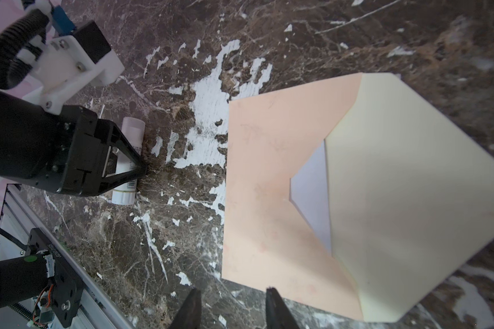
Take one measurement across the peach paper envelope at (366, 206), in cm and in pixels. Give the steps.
Physical span ≈ 16.0 cm
Opposite edges: (362, 320), (372, 73)
Apparent span = √((372 − 362)² + (320 − 73)²) = 247 px
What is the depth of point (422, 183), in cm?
12.0
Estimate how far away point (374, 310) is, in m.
0.13
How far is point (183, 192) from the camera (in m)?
0.21
